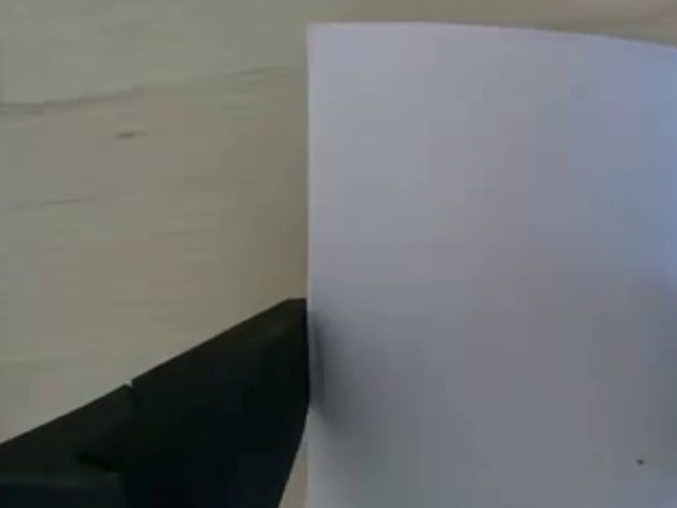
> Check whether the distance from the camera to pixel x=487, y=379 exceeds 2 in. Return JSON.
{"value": true}
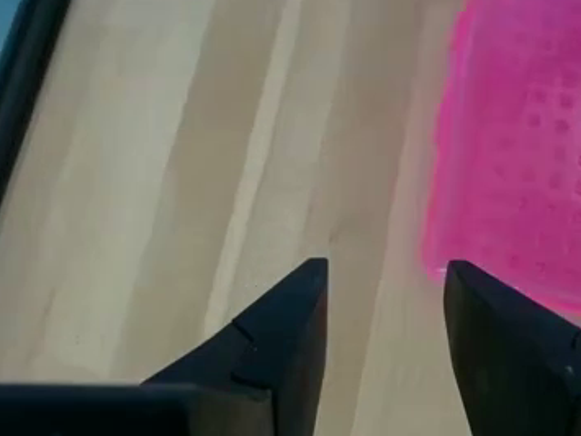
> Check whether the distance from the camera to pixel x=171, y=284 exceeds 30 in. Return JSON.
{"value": false}
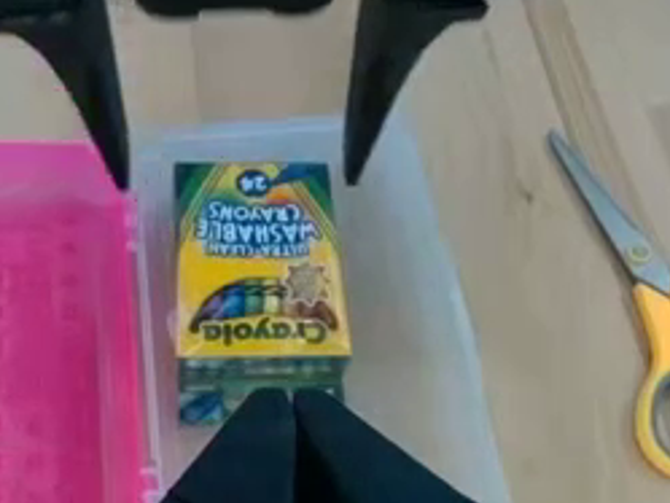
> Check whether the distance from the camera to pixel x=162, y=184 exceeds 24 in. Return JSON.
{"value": false}
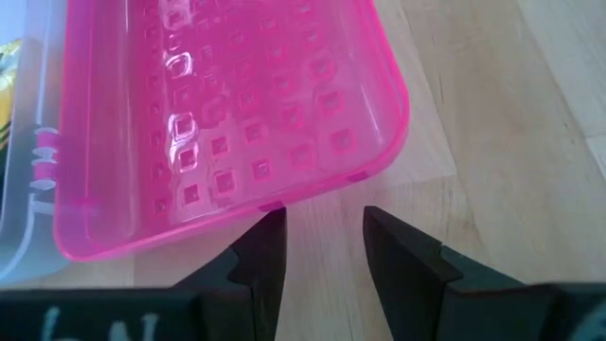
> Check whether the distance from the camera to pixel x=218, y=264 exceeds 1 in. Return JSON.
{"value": true}
